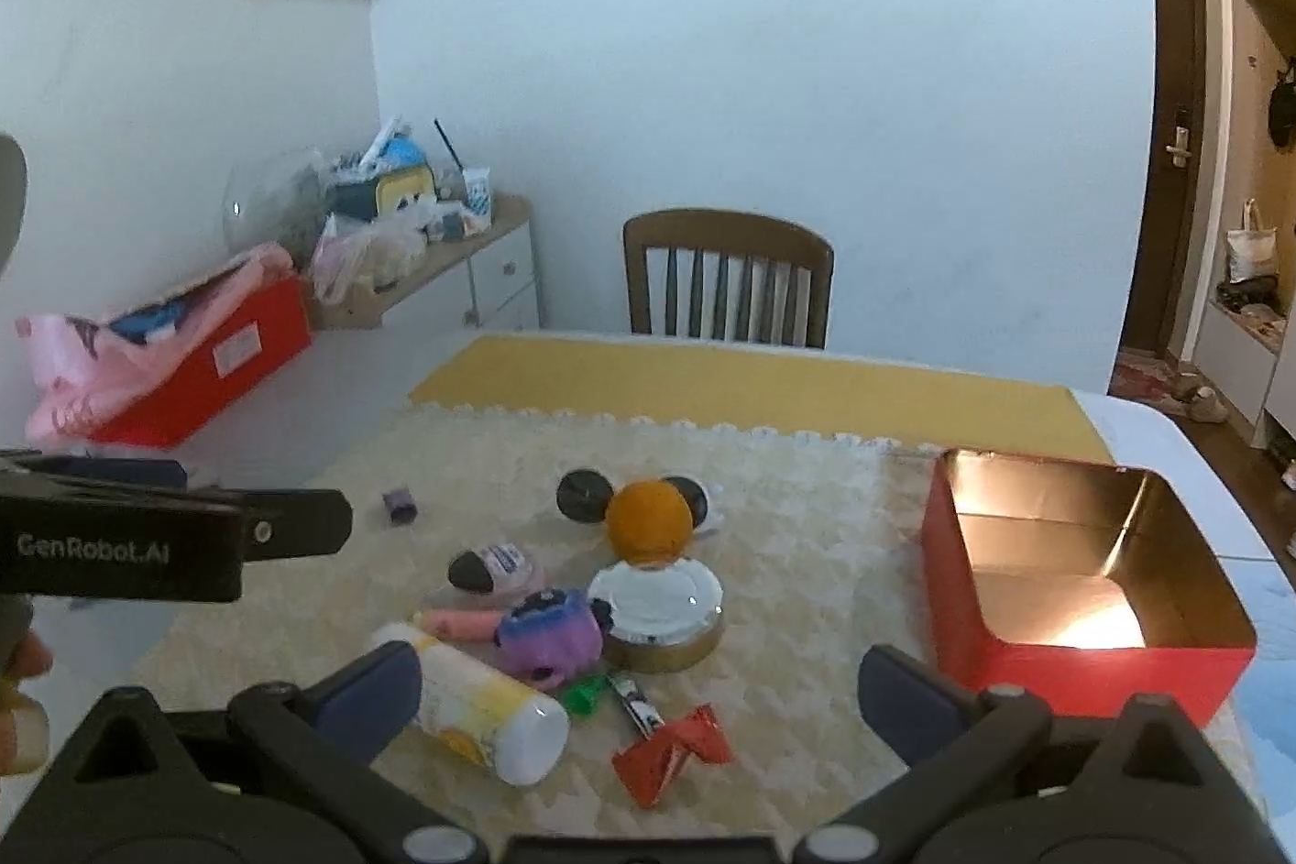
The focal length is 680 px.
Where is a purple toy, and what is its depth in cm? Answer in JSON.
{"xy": [548, 639], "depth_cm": 32.7}
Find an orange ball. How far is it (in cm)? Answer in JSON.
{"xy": [650, 523], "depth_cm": 40.5}
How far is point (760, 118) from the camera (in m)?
1.14
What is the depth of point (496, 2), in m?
1.09
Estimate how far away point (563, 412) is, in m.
0.61
